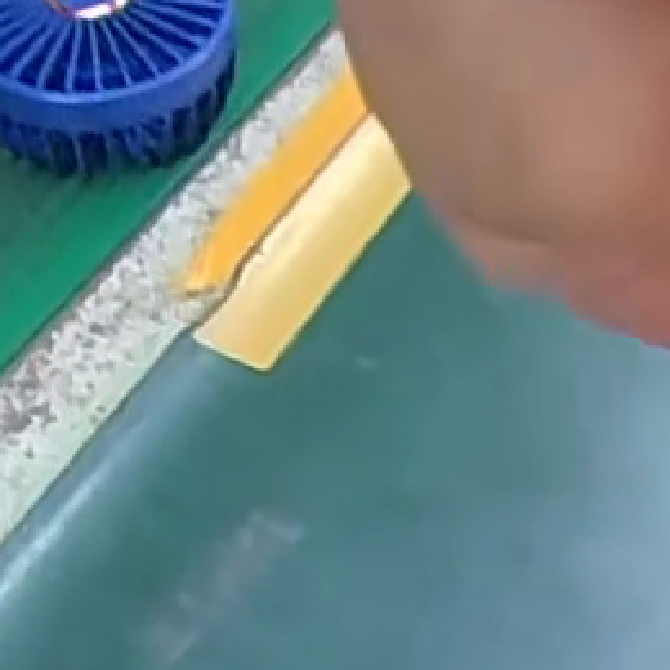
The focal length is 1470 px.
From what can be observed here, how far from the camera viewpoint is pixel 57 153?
459 millimetres

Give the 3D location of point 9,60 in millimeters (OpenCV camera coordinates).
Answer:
(-96, -81, 445)

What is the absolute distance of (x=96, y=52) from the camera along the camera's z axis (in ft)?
1.47

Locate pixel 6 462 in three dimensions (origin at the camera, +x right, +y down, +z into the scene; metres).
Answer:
(-0.088, 0.034, 0.392)

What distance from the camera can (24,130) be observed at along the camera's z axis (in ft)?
1.48

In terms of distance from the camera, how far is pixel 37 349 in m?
0.42

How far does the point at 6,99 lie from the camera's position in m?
0.45

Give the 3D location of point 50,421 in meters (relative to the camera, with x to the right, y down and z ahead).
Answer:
(-0.077, 0.024, 0.401)

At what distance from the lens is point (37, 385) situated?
1.339 ft

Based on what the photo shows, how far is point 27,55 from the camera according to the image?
447mm

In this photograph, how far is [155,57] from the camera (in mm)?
449

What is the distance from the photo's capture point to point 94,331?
42.0 cm
